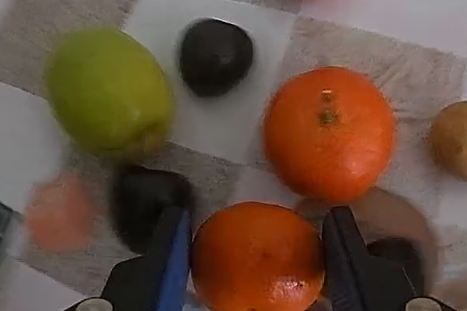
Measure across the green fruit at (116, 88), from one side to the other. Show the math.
Physical size: about 3.7 cm
Opposite edges: (61, 125), (157, 61)
Apparent size = sqrt((157 - 61)^2 + (125 - 61)^2) = 115 px
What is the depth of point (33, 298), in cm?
14.6
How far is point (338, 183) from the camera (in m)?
0.129
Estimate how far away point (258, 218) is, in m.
0.112
